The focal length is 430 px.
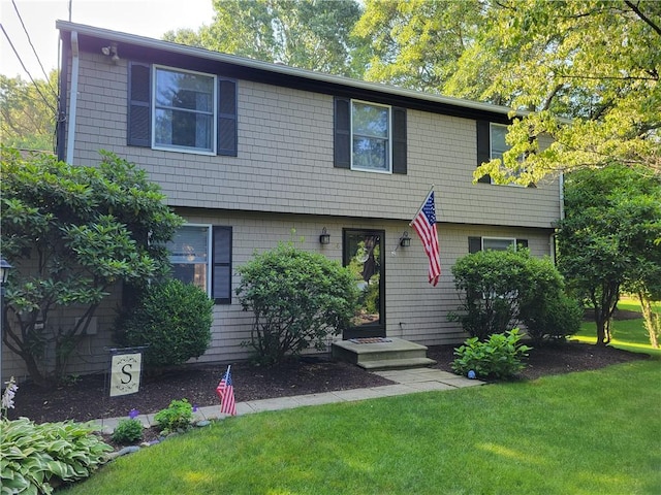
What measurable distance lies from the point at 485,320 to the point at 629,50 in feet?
15.8

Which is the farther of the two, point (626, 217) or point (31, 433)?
point (626, 217)

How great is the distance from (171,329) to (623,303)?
74.3 ft

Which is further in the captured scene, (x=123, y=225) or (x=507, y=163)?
(x=507, y=163)

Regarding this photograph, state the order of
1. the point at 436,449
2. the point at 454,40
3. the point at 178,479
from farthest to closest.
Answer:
the point at 454,40
the point at 436,449
the point at 178,479

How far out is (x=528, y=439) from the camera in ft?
13.4

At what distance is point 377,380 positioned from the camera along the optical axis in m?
6.16

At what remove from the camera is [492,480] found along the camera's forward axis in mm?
3270

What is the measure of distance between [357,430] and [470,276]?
15.3 feet

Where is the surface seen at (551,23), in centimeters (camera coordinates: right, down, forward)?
(284, -289, 547)

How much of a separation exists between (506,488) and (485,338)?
532 centimetres

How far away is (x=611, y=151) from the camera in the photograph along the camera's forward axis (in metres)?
6.97

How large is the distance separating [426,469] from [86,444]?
2.70m

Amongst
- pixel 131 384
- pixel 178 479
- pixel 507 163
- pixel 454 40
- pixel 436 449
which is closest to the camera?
pixel 178 479

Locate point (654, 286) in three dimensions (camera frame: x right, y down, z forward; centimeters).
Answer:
(635, 76, 834)

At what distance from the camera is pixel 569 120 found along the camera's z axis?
9617 mm

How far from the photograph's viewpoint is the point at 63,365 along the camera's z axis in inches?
226

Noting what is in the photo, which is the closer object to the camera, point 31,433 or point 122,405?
point 31,433

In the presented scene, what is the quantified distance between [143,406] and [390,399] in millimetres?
2885

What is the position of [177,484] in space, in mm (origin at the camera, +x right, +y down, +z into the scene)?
(-1115, 1723, 3090)

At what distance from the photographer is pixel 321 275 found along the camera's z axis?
616 cm

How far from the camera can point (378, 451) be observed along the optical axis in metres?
3.69

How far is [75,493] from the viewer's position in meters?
2.96
